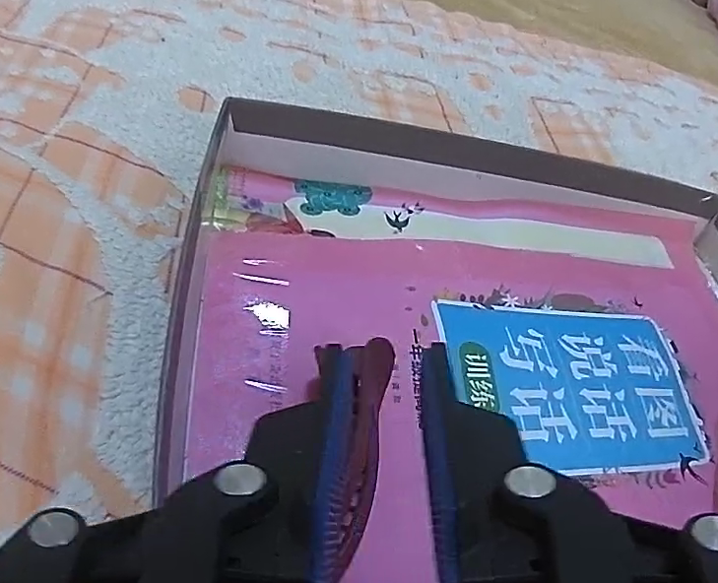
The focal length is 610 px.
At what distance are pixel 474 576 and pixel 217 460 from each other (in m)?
0.132

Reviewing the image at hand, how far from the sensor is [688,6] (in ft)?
3.460

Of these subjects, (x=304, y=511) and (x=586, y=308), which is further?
(x=586, y=308)

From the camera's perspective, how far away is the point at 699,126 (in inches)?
19.67

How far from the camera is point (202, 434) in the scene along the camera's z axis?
0.189m

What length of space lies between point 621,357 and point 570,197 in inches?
3.90

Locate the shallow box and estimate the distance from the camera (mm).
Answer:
(464, 154), 289 mm

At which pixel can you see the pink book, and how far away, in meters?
[287, 361], 0.216 meters

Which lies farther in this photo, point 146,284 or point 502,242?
point 502,242

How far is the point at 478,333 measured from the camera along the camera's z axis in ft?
0.807

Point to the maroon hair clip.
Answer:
(360, 460)

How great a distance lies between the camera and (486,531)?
0.241ft

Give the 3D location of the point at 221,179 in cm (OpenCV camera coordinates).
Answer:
(-6.3, -5.0, 26.9)

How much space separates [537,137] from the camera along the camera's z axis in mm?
377

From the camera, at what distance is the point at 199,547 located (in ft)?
0.218

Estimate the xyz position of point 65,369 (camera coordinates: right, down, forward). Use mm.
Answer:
(-99, 29, 188)

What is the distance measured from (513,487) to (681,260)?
308 millimetres

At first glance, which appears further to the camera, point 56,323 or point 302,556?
point 56,323

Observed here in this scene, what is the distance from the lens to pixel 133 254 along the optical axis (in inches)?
9.03

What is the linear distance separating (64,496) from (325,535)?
12.6cm
